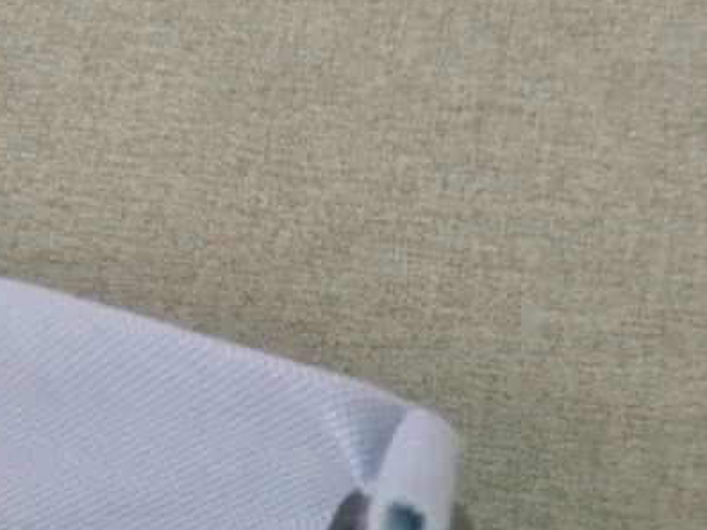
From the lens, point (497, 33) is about 7.0 inches away.
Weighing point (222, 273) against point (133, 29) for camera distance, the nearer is point (222, 273).
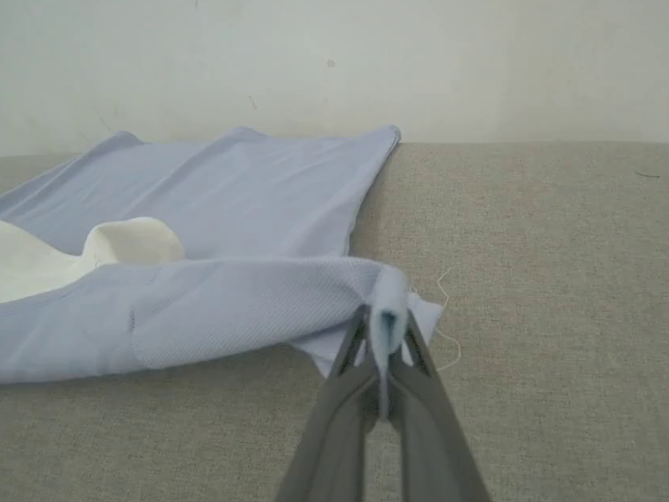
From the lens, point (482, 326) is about 9.0 inches away.
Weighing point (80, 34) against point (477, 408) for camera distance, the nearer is point (477, 408).
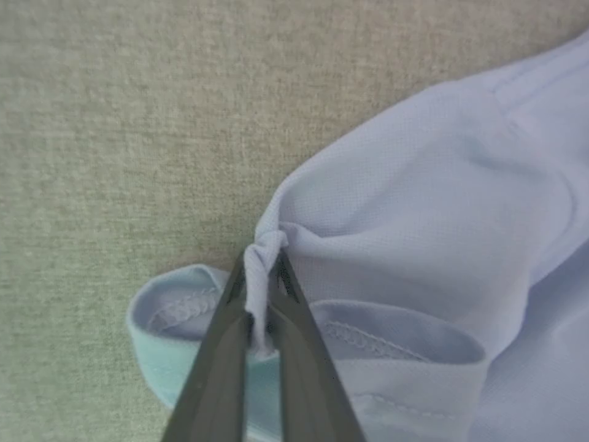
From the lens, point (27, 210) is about 2.9 inches away.
